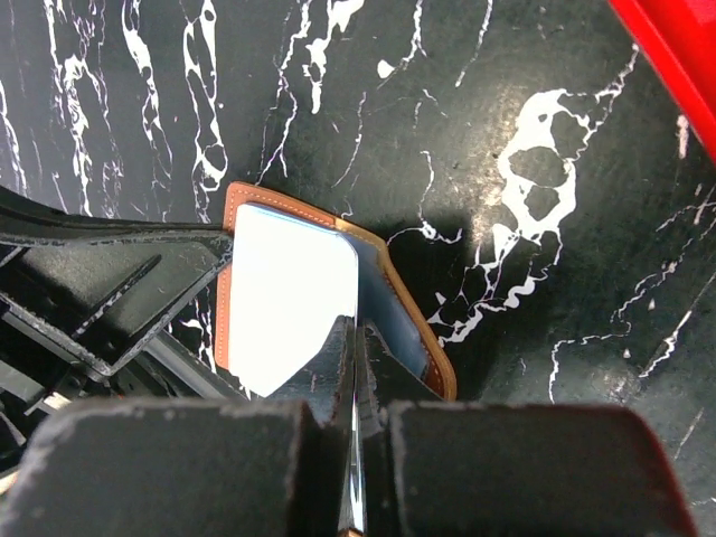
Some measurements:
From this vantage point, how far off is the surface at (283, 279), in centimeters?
19.5 centimeters

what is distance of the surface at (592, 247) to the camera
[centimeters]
12.7 centimeters

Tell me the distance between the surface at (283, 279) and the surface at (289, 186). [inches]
1.6 inches

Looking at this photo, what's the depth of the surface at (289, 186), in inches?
7.6 inches

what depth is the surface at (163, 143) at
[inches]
9.5 inches

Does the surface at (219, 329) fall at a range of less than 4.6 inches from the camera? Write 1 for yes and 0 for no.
0

